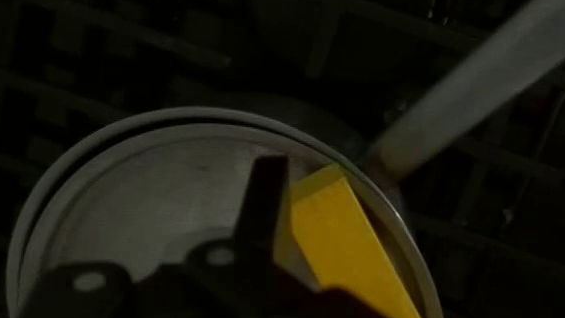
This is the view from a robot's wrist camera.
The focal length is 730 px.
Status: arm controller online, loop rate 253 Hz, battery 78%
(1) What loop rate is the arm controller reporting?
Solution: The arm controller is reporting a loop rate of 253 Hz.
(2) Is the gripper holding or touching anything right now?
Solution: Its dark finger is right beside the yellow block, but I can't tell for sure whether it's touching or gripping it.
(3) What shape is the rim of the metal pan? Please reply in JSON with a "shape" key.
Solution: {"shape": "round"}
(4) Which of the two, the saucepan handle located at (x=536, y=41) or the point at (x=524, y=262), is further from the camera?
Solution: It's the point at (x=524, y=262).
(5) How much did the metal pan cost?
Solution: I can't tell the pan's price from a photo.
